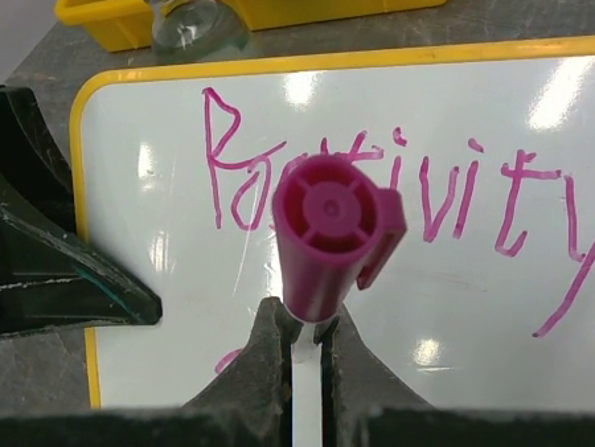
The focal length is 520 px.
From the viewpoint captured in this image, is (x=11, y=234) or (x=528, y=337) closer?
(x=528, y=337)

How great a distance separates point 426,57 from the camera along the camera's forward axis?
7.03 inches

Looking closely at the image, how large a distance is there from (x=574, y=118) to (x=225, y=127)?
0.421 feet

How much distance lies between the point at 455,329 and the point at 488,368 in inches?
0.70

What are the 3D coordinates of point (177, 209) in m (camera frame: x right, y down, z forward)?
(-0.052, -0.006, 0.227)

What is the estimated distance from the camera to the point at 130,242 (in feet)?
0.79

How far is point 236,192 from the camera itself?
21.5cm

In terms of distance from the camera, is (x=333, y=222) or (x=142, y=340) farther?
(x=142, y=340)

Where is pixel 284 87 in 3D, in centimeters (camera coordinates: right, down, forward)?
(-0.5, -5.2, 20.2)

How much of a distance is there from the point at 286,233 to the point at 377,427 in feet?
0.10

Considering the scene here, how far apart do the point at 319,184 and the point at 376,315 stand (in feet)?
0.47

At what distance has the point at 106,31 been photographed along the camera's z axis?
0.51 metres

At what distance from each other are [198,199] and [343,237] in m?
0.17

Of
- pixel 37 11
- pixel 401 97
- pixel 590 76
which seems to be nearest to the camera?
pixel 590 76

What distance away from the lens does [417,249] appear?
0.19 meters

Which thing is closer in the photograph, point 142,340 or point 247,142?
point 247,142

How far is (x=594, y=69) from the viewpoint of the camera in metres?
0.16

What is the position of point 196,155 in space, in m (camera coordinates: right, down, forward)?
(-0.042, -0.028, 0.221)

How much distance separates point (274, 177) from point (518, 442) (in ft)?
0.58

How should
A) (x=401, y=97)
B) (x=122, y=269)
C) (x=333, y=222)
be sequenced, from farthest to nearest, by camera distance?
(x=122, y=269) > (x=401, y=97) > (x=333, y=222)

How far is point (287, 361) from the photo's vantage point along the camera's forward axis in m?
0.10

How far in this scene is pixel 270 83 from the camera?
204 millimetres

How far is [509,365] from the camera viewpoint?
17.8cm
